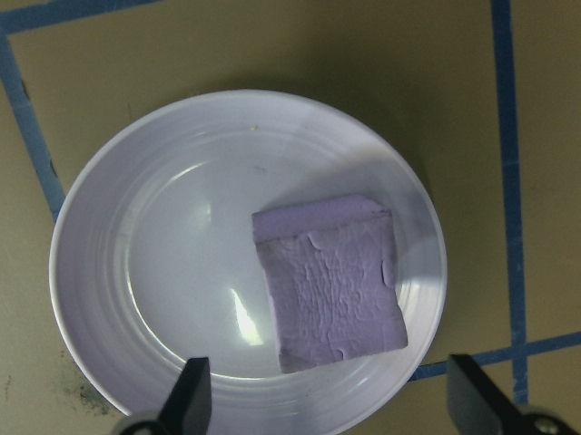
- The purple block located at [332, 281] — depth in centimetres? Round it.
- 17cm.
- distance from camera to the surface at [289, 100] in centimetres? Round it.
- 19cm.
- Distance of the surface at [277, 72] from the lens in centimetres? Round it.
- 21cm.
- Depth reading at the surface at [165, 266] in centimetres? Round it.
- 23cm.
- Is the surface at [192, 237] at less than 18cm from the camera? Write 1 for yes and 0 for no.
- 0
